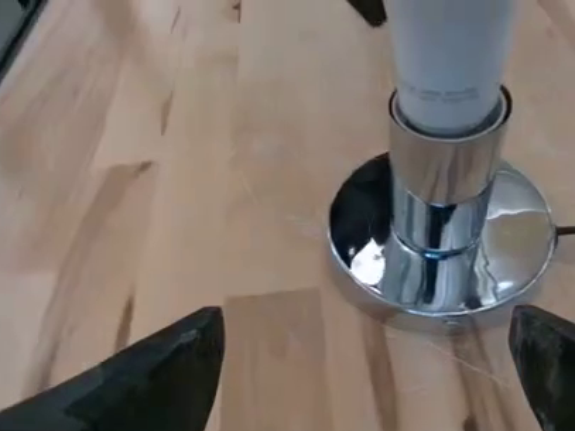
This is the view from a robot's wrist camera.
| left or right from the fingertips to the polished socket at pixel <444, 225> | right |
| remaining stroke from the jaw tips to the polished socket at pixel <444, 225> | 3.2 inches |
